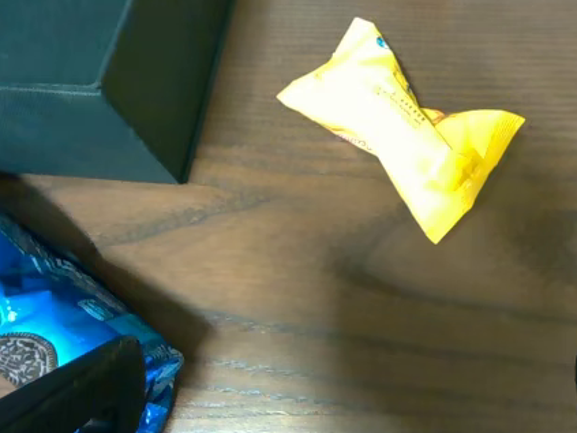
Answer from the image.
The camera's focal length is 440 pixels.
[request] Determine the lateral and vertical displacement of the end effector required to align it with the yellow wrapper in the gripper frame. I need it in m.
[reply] right 0.034 metres and up 0.015 metres
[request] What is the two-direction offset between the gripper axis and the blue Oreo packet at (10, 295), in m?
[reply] left 0.131 metres and down 0.029 metres
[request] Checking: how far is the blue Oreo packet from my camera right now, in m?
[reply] about 0.166 metres
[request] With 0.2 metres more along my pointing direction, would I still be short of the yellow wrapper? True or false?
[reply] false
